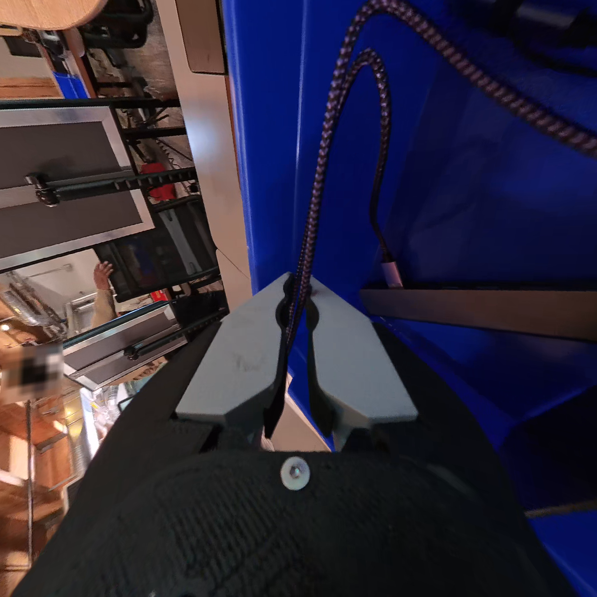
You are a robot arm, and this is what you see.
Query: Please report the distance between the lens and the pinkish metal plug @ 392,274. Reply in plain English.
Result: From the lens, the pinkish metal plug @ 392,274 is about 17.4 cm away.
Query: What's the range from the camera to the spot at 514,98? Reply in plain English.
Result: The spot at 514,98 sits 6.0 cm from the camera.
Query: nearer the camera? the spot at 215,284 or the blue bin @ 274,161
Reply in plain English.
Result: Between the spot at 215,284 and the blue bin @ 274,161, the one more in the foreground is the blue bin @ 274,161.
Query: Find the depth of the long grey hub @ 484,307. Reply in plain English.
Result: The long grey hub @ 484,307 sits 13.7 cm from the camera.
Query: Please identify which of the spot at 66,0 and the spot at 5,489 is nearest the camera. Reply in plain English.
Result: Of the spot at 66,0 and the spot at 5,489, nearest the camera position is the spot at 66,0.
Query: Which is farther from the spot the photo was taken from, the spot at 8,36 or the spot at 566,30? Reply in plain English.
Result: Of the pair the spot at 8,36 and the spot at 566,30, the one farther out is the spot at 8,36.
